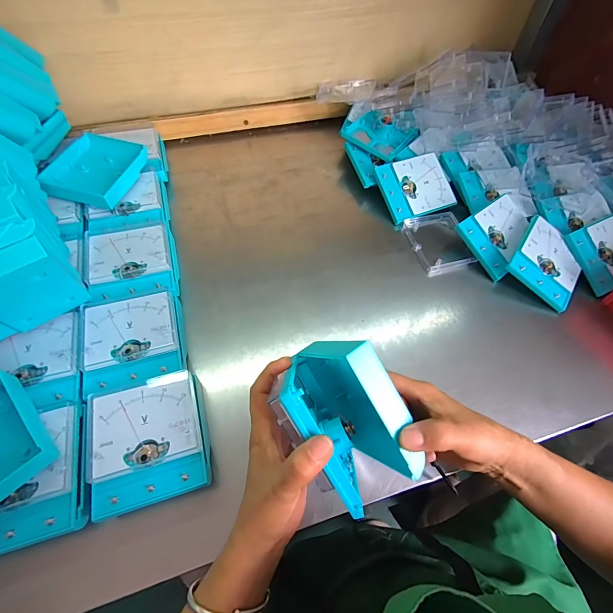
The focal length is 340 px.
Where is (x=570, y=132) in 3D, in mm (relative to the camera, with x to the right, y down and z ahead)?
(459, -302, 576)

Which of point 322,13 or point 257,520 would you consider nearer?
point 257,520

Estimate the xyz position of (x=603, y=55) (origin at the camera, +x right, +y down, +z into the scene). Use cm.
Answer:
(52.2, -43.9, 58.6)

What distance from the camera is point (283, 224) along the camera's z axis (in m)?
0.52

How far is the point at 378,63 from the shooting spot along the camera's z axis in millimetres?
636

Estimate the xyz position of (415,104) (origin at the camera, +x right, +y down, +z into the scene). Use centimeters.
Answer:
(19.6, -35.6, 60.4)

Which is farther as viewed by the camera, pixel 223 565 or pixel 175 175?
pixel 175 175

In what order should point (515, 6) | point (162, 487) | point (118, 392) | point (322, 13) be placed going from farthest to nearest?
point (515, 6) → point (322, 13) → point (118, 392) → point (162, 487)

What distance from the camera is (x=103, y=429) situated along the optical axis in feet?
1.07

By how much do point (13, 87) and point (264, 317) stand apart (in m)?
0.41

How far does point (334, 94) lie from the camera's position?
0.65 metres

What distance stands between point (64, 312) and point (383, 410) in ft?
1.21

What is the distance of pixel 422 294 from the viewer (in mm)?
461

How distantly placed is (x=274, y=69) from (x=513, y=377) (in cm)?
61.9

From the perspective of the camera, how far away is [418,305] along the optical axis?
0.45m

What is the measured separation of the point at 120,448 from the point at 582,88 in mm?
940

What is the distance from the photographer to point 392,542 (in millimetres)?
516

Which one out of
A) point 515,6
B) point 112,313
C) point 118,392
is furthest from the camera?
point 515,6

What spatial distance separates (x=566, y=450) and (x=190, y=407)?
3.358 ft

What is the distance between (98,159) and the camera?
52.1 centimetres

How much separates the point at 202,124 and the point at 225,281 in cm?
32.2

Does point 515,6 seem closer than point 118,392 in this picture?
No

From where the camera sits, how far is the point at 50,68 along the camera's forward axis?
55.9 cm
